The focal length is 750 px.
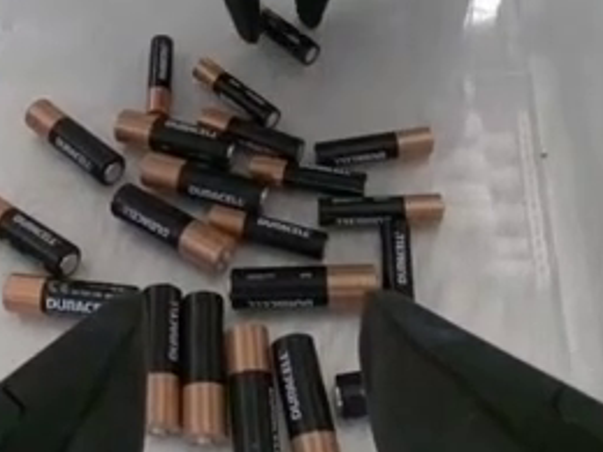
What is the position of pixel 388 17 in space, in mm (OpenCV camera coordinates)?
(36, -90, 332)

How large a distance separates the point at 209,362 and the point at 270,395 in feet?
0.070

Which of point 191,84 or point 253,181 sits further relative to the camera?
point 191,84

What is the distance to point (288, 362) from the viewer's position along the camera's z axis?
0.236 meters

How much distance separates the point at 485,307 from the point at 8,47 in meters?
0.236

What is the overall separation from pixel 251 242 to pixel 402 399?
18.2 centimetres

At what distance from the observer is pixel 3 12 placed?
346mm

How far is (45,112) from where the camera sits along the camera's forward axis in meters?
0.293

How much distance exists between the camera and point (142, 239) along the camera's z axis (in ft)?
0.903

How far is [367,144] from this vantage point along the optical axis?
286 mm

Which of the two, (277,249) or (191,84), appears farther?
(191,84)

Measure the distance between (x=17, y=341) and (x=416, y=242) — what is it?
0.144 meters

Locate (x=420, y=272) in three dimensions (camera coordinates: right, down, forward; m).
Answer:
(0.039, 0.016, 0.266)

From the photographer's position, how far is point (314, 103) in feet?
1.009

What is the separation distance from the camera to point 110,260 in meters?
0.270

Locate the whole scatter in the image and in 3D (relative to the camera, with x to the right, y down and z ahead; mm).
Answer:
(223, 246), at (-27, 7, 260)

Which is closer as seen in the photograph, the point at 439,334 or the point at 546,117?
the point at 439,334

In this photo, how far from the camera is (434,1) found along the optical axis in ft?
1.102
